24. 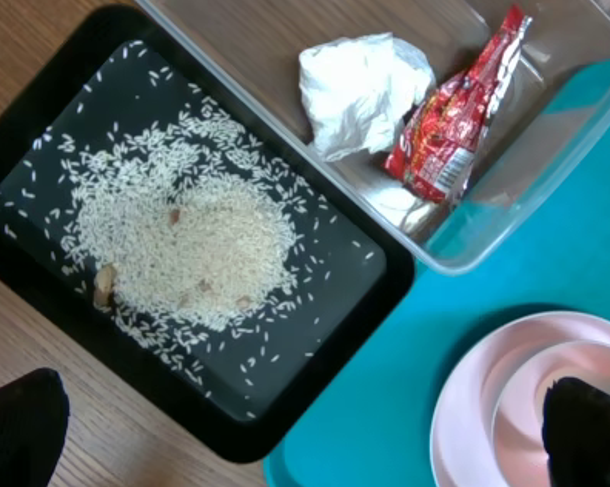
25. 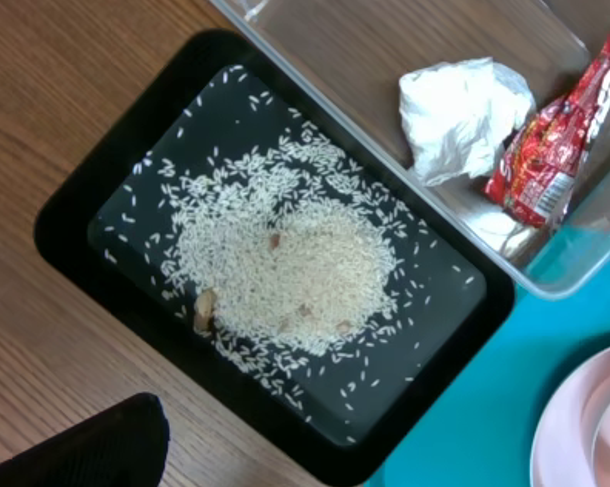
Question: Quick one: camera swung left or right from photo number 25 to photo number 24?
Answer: Right

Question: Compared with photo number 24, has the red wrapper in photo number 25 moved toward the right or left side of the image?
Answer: Right

